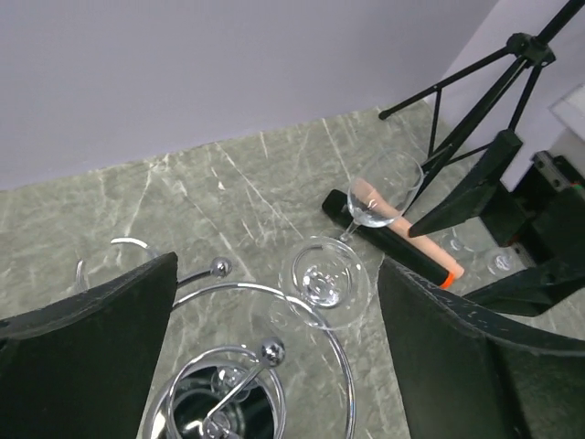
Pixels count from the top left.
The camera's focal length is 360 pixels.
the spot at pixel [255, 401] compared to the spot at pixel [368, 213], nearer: spot at pixel [255, 401]
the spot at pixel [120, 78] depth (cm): 44.7
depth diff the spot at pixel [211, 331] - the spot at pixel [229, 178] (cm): -13.7
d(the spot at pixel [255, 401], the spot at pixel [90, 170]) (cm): 39.6
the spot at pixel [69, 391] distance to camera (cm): 7.8
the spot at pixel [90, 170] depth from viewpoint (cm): 52.3
